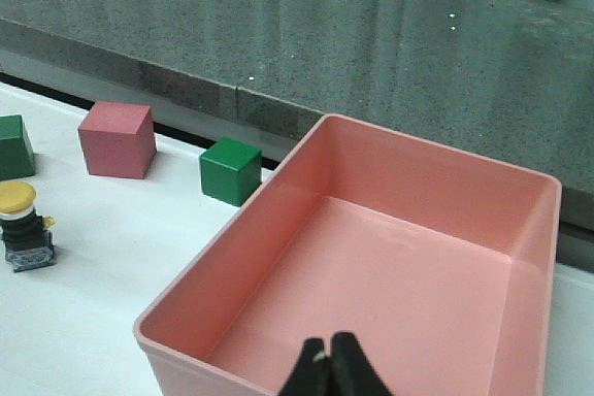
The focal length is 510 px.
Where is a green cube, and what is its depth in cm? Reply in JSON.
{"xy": [230, 165], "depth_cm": 52.8}
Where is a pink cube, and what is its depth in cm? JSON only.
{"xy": [116, 133], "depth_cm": 53.3}
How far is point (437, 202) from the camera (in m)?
0.531
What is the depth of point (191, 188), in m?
0.571
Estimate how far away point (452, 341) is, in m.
0.442
